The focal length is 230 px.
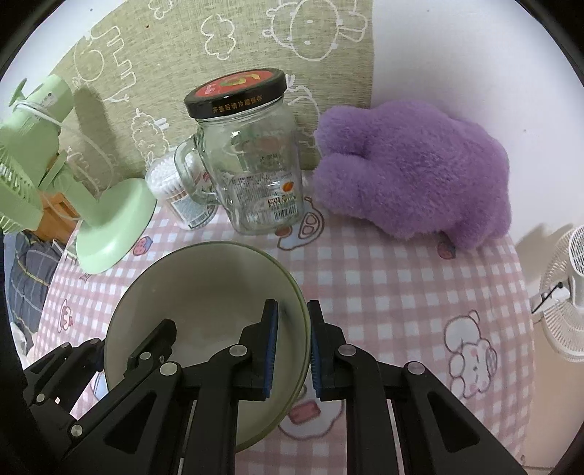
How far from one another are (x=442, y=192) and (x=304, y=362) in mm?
166

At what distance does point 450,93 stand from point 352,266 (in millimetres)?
218

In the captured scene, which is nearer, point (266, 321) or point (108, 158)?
point (266, 321)

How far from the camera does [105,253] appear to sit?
22.0 centimetres

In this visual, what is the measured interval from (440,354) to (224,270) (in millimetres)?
183

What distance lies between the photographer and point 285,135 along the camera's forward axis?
144 mm

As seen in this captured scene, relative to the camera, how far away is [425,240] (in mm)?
197

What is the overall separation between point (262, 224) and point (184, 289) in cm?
9.4

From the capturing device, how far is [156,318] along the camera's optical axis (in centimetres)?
13.3

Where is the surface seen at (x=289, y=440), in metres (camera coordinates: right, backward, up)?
(0.000, -0.123, -0.141)

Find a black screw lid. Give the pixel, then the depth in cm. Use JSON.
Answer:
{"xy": [236, 94], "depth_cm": 10.2}

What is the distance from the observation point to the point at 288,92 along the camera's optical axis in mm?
191

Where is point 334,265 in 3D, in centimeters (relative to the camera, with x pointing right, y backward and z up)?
(3.9, -19.6, -1.3)

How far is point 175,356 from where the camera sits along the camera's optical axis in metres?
0.147

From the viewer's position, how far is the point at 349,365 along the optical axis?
0.069 meters

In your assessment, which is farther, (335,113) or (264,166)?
(335,113)

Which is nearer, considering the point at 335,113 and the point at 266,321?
the point at 266,321

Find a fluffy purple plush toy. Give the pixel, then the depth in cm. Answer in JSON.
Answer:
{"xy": [412, 168], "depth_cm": 15.5}

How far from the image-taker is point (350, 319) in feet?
0.556
